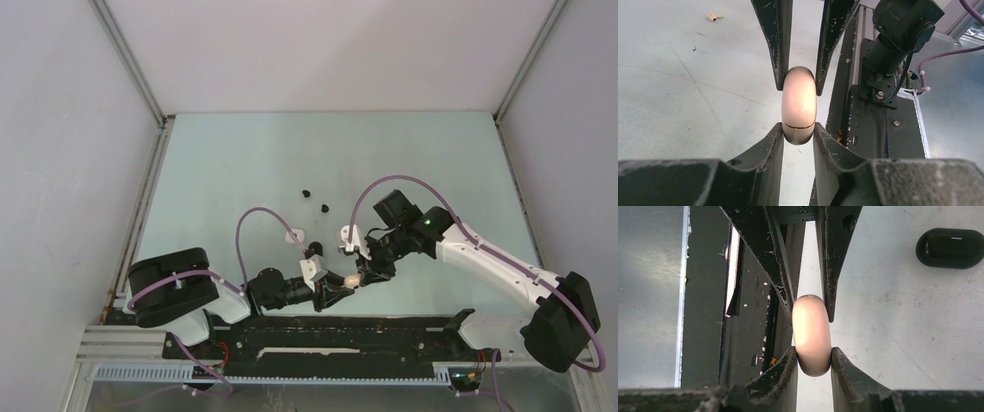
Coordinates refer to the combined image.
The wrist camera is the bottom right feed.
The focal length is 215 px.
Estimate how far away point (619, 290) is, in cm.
30.2
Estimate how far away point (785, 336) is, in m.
0.279
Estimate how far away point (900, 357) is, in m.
0.254
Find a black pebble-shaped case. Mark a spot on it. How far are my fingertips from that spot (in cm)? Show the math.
Where the fingertips would meet: at (814, 351), depth: about 14.9 cm
Black pebble-shaped case: at (951, 248), depth: about 21.4 cm
Forward = object depth - fingertip depth = 21.4 - 14.9 = 6.5 cm
Right of the fingertips: about 13.8 cm
Down from the fingertips: about -9.6 cm
Total distance = sqrt(forward^2 + right^2 + down^2) = sqrt(6.5^2 + 13.8^2 + (-9.6)^2) = 18.0 cm
